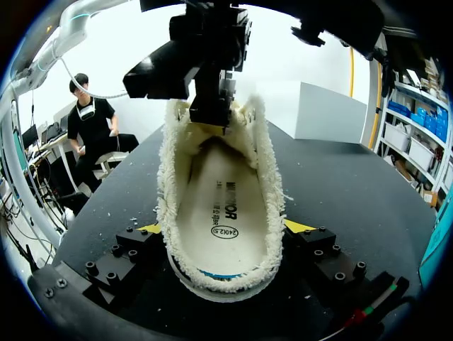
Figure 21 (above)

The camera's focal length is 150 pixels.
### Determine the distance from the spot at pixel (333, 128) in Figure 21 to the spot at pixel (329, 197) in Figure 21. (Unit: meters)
0.274 m

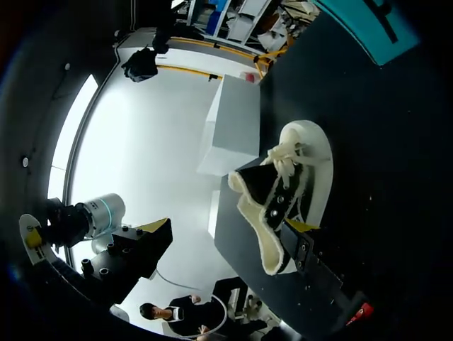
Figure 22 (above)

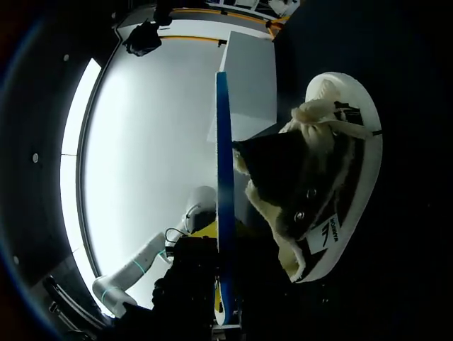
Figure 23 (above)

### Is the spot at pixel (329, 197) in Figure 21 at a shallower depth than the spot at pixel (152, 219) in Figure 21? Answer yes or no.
no

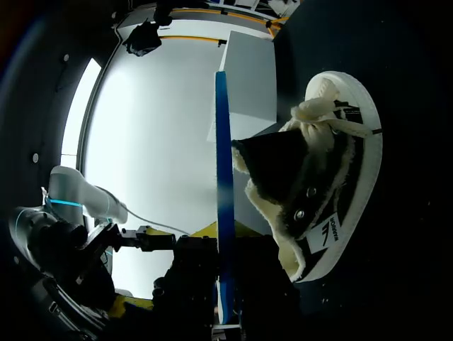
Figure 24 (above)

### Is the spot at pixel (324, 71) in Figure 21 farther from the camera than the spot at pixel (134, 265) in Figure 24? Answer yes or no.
no

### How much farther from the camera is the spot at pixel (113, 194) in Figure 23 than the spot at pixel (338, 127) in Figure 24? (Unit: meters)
1.255 m

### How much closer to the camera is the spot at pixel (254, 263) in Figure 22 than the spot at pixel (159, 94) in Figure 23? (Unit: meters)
1.081 m

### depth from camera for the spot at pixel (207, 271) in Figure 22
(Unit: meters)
1.419 m

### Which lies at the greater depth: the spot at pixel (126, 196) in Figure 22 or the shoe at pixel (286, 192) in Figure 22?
the spot at pixel (126, 196) in Figure 22

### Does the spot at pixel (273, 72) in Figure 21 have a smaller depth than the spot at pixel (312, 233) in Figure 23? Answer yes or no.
no

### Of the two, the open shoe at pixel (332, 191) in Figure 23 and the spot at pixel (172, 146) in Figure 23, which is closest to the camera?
the open shoe at pixel (332, 191) in Figure 23

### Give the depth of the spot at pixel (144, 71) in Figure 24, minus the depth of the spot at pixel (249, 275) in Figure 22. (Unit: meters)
1.031 m

